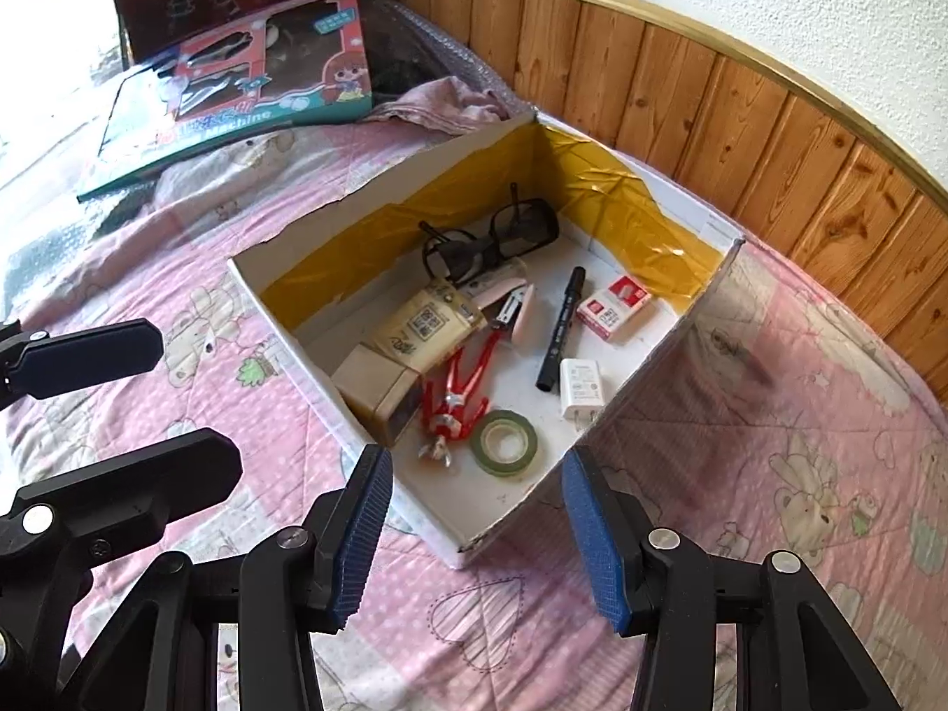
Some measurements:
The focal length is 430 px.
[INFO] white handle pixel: not found
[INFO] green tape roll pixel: (505,441)
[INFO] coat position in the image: not in this picture
